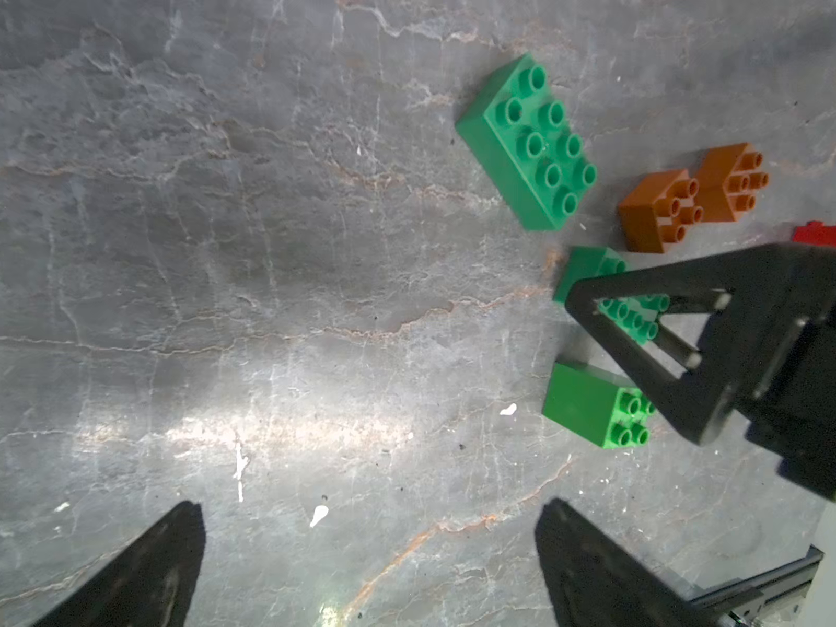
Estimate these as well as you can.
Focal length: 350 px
What's the lateral misalignment of the long green brick located at (527, 144) relative to the jaws? (Unit: cm) right: 6.4
Find the depth of the long green brick located at (527, 144). (Unit: cm) Leave out the unit. 14.1
